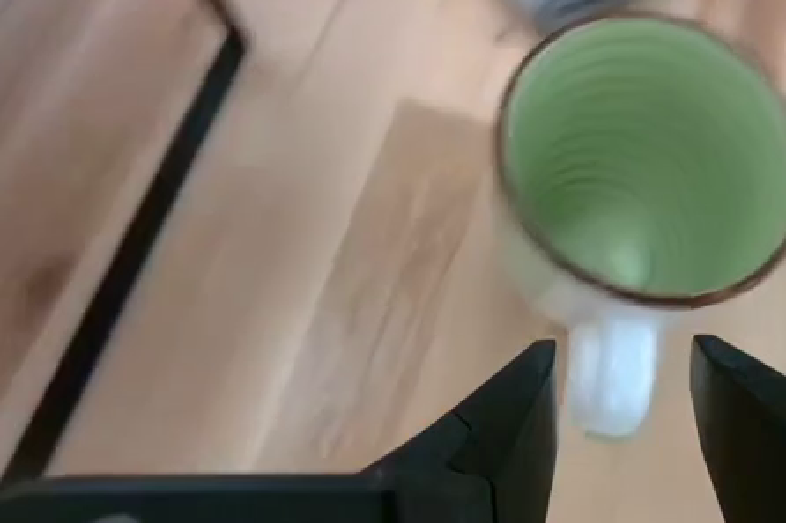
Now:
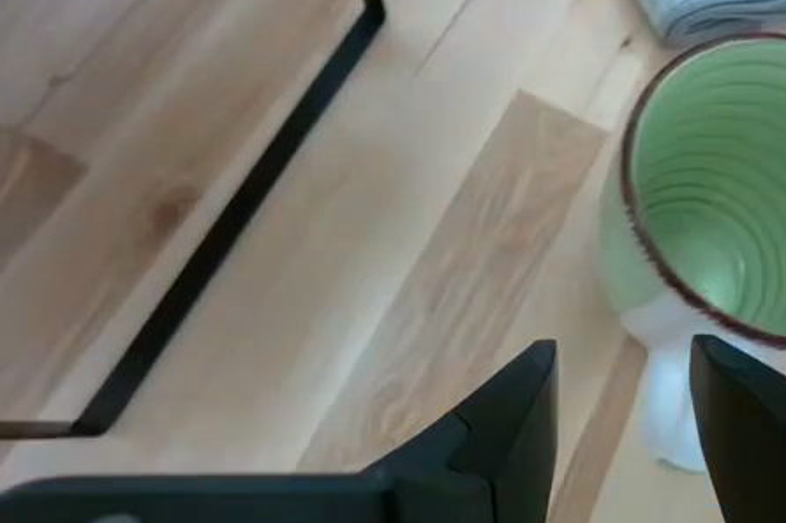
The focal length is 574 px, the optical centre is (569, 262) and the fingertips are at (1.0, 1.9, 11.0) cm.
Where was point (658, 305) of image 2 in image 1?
[559, 289]
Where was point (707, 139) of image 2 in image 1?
[585, 120]
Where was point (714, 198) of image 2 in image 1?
[604, 175]
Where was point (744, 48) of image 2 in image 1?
[598, 29]
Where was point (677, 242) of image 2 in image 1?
[577, 223]
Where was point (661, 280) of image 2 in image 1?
[553, 265]
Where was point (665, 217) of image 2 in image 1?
[564, 201]
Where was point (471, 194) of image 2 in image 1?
[368, 211]
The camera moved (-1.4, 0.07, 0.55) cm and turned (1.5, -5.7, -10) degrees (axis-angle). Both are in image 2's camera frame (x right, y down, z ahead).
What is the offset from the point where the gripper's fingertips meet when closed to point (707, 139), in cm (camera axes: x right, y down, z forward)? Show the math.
Match in image 1: (585, 120)
Lens distortion: small
Corrected for the turn = (585, 120) rotated by (-1.5, 5.7, 10) degrees = (665, 144)
Parallax in x = 665 - 707 = -42 px
Pixels from centre = 665 - 569 = 96 px
Depth = (focal length × move right - pixels from centre × move ahead) / parallax = (574 × (-1.4) - 96 × 0.55) / (-42) = (-803.6 - 52.8) / (-42) = -856.4 / (-42) = 20.4 cm
Right of the camera = (x - centre x) × depth / focal length = (707 - 569) × 20.4 / 574 = 4.9 cm
Down from the camera = (y - centre y) × depth / focal length = (139 - 262) × 20.4 / 574 = -4.4 cm
Offset = (right, down, depth) - fingertips = (4.9, -4.4, 20.4) - (1.0, 1.9, 11.0) = (3.9, -6.3, 9.4) cm
Is that point where the fingertips would close? no
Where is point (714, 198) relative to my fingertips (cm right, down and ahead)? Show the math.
Match in image 1: (604, 175)
Lens distortion: small
Corrected for the turn = (604, 175) rotated by (-1.5, 5.7, 10) degrees = (675, 202)
Parallax in x = 675 - 714 = -39 px
Pixels from centre = 675 - 569 = 106 px
Depth = (focal length × move right - pixels from centre × move ahead) / parallax = (574 × (-1.4) - 106 × 0.55) / (-39) = (-803.6 - 58.3) / (-39) = -861.9 / (-39) = 22.1 cm
Right of the camera = (x - centre x) × depth / focal length = (714 - 569) × 22.1 / 574 = 5.6 cm
Down from the camera = (y - centre y) × depth / focal length = (198 - 262) × 22.1 / 574 = -2.5 cm
Offset = (right, down, depth) - fingertips = (5.6, -2.5, 22.1) - (1.0, 1.9, 11.0) = (4.6, -4.4, 11.1) cm
Is that point where the fingertips would close? no
